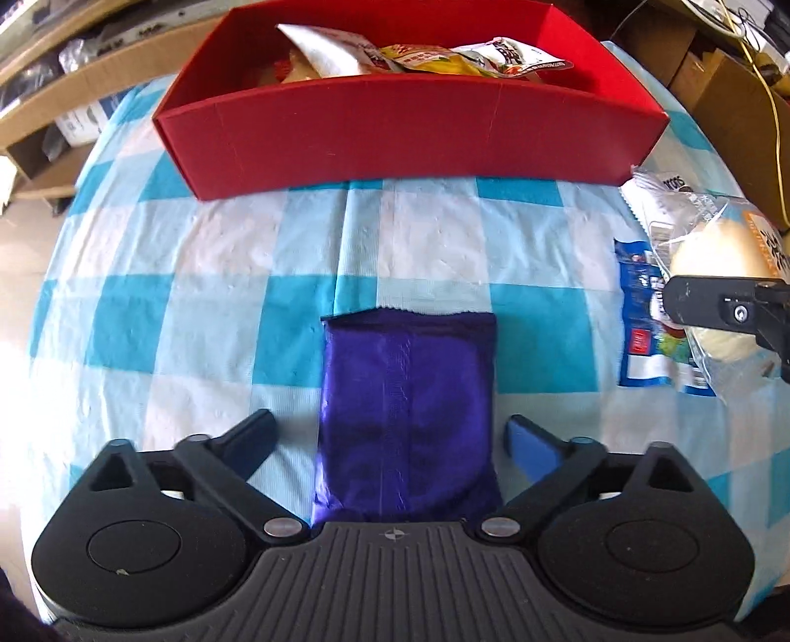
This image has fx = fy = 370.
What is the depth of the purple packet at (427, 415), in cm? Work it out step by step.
Physical span ≈ 6.7 cm
Edges: (320, 415), (492, 415)
Apparent span = 492 − 320 = 172 px
Depth = focal length × physical span ÷ apparent span = 370 × 6.7 ÷ 172 = 14.4 cm
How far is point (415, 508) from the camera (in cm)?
12.4
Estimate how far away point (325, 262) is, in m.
0.180
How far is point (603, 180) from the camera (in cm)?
20.2
